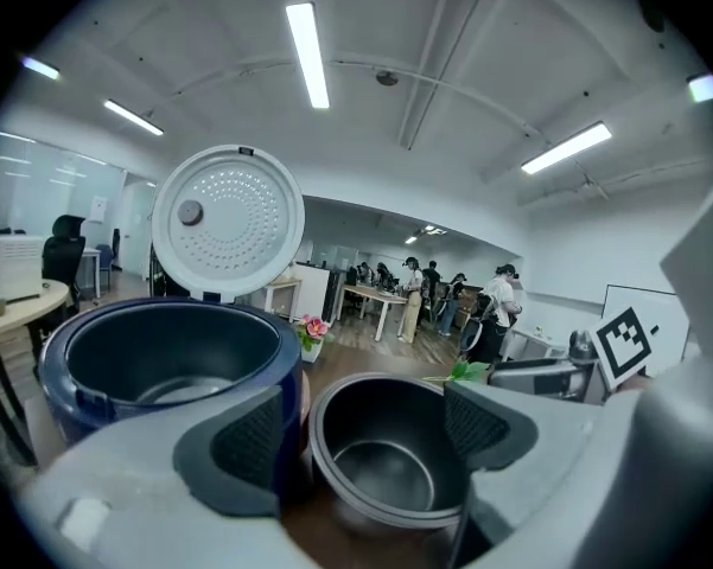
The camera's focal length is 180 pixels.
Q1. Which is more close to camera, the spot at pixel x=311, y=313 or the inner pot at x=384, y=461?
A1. the inner pot at x=384, y=461

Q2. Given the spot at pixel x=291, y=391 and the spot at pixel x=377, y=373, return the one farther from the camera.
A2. the spot at pixel x=377, y=373

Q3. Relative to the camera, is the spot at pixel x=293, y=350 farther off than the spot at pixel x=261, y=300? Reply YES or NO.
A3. NO

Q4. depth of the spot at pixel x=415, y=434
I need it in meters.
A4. 0.24 m

